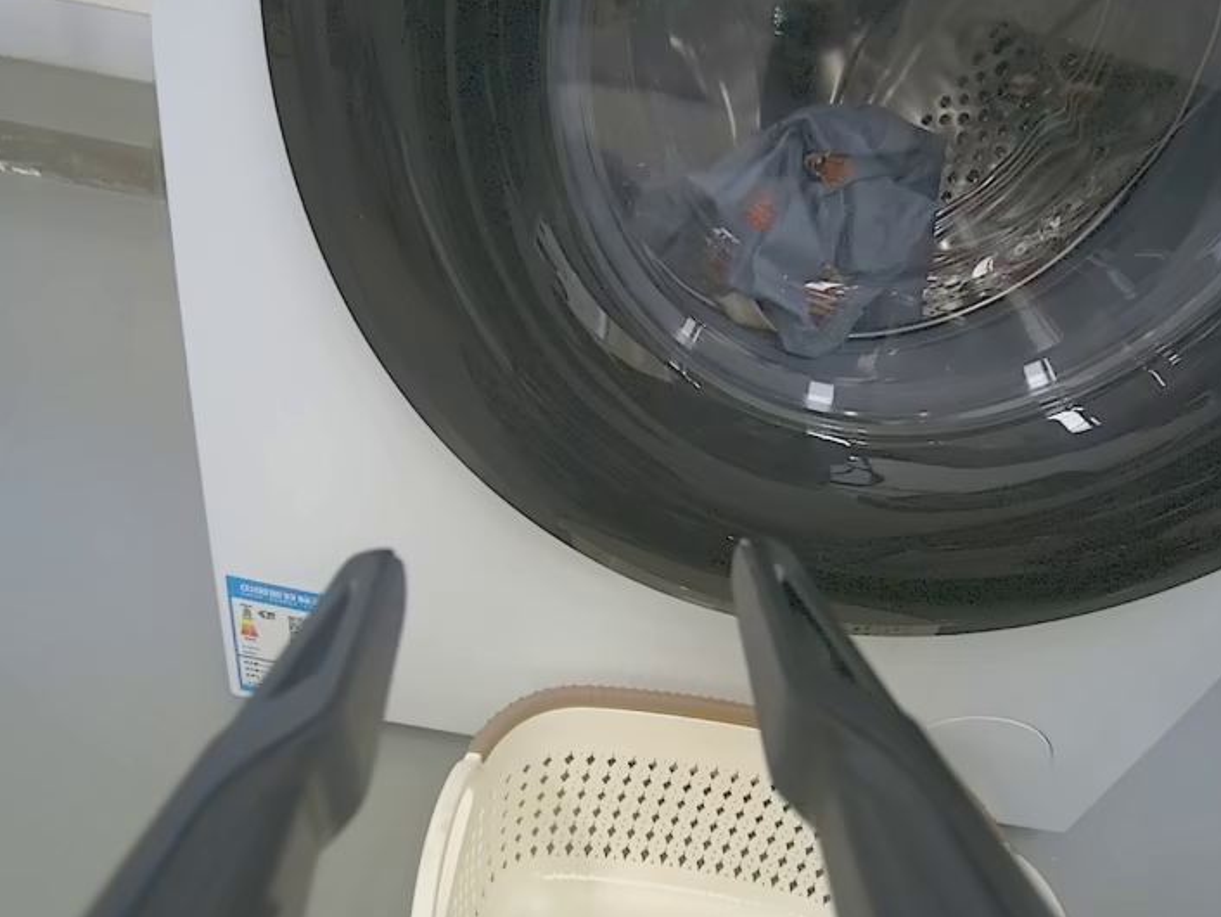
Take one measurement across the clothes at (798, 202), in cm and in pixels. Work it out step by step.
True size ≈ 10.9 cm
Edges: (763, 132), (859, 324)
Size in pixels = sqrt((859 - 763)^2 + (324 - 132)^2) = 215 px
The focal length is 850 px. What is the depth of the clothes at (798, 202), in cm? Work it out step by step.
Depth = focal length * true size / size in pixels = 850 * 10.9 / 215 = 43.1 cm
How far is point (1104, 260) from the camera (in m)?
0.376
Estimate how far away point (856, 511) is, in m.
0.373
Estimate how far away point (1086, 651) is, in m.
0.459
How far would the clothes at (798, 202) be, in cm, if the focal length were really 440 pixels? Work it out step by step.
Depth = focal length * true size / size in pixels = 440 * 10.9 / 215 = 22.3 cm
